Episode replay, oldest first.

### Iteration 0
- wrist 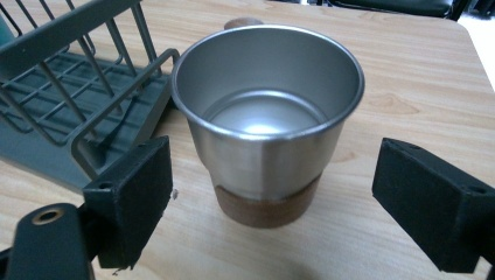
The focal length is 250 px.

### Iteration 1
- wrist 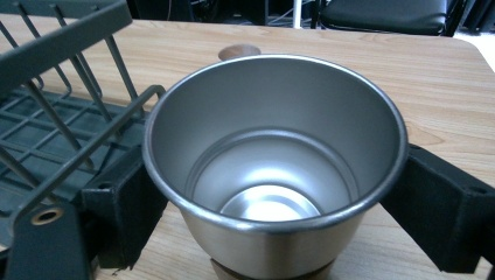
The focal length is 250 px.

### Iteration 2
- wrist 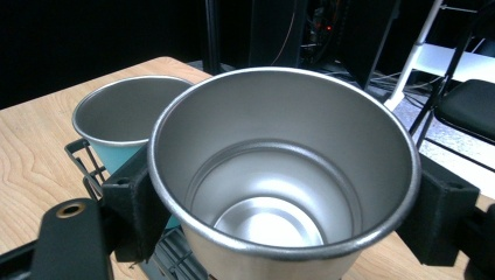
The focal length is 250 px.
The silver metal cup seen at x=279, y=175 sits 116 mm from the camera.
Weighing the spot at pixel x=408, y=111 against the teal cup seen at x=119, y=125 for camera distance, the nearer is the teal cup seen at x=119, y=125.
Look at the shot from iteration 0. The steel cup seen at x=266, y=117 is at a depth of 143 mm.
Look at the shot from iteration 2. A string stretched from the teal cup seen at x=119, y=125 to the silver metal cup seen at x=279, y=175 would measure 147 mm.
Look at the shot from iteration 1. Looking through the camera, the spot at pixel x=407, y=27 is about 747 mm away.
